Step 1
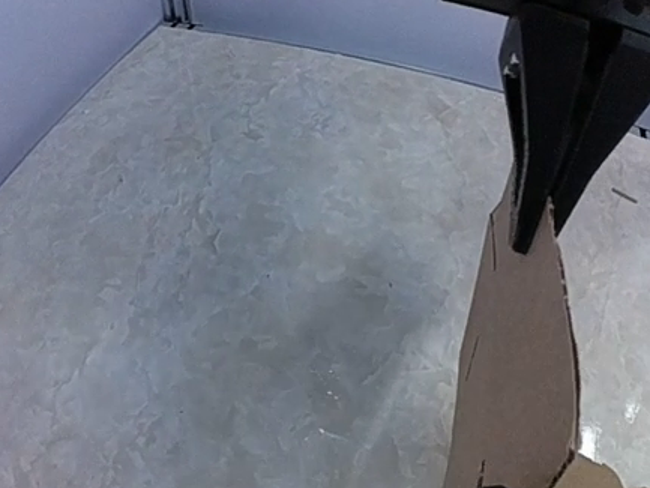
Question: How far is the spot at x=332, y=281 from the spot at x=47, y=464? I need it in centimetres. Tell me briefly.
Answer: That's roughly 26.4 centimeters.

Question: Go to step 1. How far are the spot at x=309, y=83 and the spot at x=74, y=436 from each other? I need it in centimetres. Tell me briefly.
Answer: Somewhere around 44.1 centimeters.

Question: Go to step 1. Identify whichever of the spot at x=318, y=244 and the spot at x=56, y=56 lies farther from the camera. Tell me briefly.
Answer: That's the spot at x=56, y=56.

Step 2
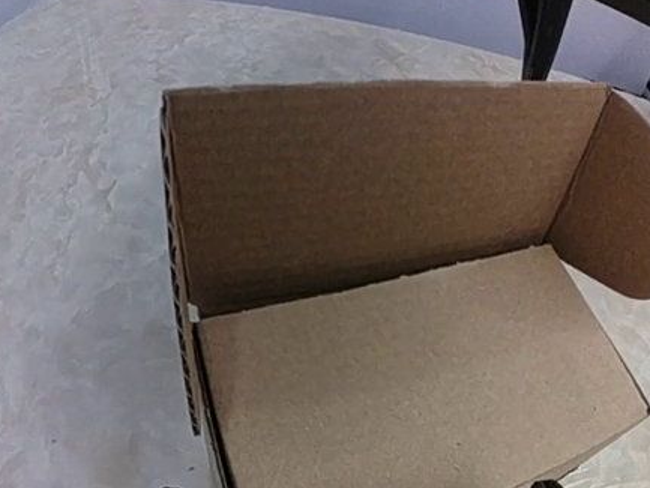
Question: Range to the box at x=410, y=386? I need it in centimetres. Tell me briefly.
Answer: Depth: 11.6 centimeters.

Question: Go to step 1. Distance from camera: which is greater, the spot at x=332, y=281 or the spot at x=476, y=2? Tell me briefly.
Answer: The spot at x=332, y=281, it's more distant.

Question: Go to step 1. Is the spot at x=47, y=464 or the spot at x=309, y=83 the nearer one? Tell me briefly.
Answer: The spot at x=47, y=464 is closest.

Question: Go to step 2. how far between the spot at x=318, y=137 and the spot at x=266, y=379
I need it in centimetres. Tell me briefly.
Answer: 5.2 centimeters

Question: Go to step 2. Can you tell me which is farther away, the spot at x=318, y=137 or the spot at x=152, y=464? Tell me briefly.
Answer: The farther one is the spot at x=152, y=464.

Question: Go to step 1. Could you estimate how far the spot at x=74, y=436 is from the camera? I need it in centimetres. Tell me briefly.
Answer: Approximately 34.1 centimeters.

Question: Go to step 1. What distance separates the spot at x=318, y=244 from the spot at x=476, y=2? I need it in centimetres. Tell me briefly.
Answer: Looks like 31.1 centimeters.

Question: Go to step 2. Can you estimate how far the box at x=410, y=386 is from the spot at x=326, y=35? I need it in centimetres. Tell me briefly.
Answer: Just about 42.9 centimeters.

